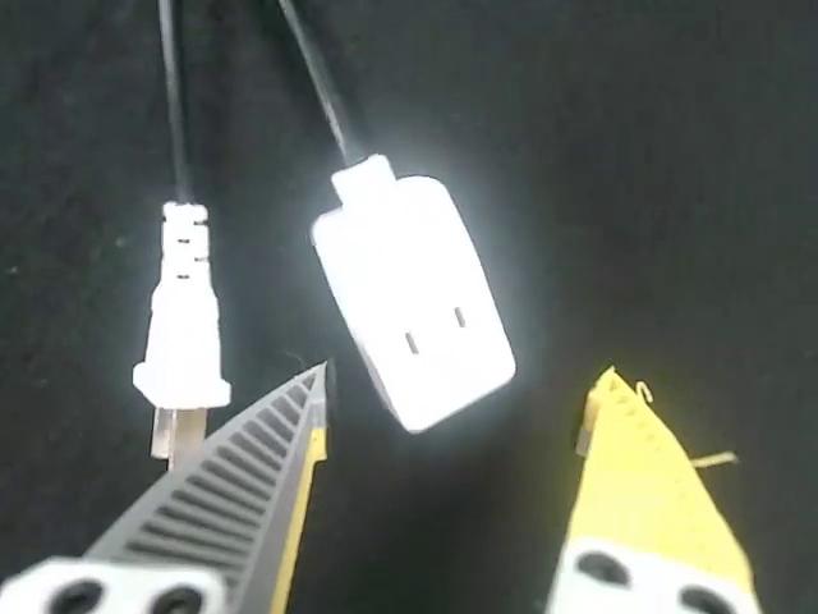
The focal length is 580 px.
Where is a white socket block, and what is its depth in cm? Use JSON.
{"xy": [409, 294], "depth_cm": 12.4}
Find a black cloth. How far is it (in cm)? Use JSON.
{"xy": [665, 154], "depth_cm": 15.0}
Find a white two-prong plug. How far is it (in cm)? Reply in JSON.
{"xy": [183, 338], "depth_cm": 11.7}
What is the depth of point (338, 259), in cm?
12.1
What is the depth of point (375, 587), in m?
0.154
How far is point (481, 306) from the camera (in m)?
0.131
